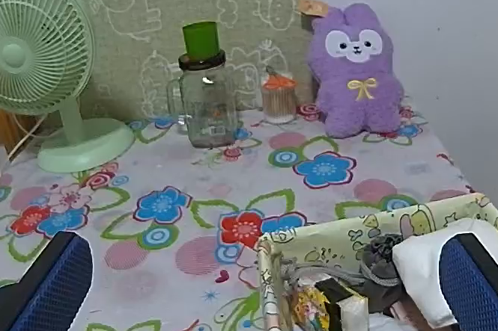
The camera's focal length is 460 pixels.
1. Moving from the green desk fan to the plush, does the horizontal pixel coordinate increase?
yes
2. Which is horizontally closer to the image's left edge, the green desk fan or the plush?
the green desk fan
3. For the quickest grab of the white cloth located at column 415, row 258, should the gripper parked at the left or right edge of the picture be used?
right
